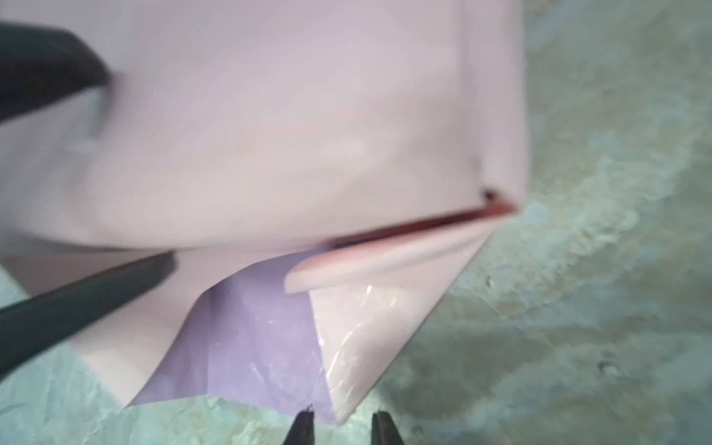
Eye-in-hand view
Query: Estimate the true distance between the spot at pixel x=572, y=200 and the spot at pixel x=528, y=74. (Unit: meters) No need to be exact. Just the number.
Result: 0.04
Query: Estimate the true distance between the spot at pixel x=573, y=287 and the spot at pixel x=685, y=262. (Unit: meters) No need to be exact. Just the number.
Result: 0.02
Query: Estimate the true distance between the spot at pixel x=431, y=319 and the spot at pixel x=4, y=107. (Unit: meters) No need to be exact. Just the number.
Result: 0.11
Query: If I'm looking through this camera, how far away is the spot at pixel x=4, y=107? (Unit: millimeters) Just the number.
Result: 64
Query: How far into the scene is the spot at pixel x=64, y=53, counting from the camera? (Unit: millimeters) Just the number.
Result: 62
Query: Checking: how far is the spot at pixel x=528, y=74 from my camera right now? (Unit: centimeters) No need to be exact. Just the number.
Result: 10
